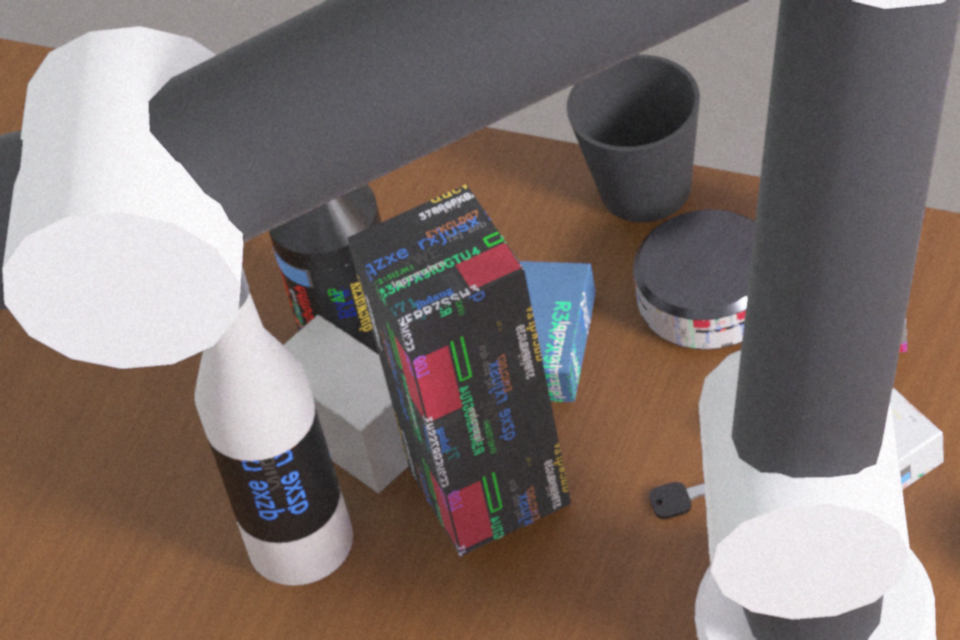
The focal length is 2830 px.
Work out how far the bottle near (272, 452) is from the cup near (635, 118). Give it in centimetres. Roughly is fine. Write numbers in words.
Thirty-seven centimetres.
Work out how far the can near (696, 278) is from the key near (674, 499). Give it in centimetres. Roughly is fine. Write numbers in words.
Fourteen centimetres.
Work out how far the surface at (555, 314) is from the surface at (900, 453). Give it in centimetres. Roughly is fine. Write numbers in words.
Twenty-two centimetres.
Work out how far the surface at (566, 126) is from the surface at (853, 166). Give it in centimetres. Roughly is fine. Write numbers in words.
One hundred fifty-seven centimetres.
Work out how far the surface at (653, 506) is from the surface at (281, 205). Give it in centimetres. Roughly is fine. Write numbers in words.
Fifty centimetres.
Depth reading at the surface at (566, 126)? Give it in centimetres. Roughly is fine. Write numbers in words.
Two hundred seventy-four centimetres.
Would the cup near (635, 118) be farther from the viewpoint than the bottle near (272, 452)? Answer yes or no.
Yes.
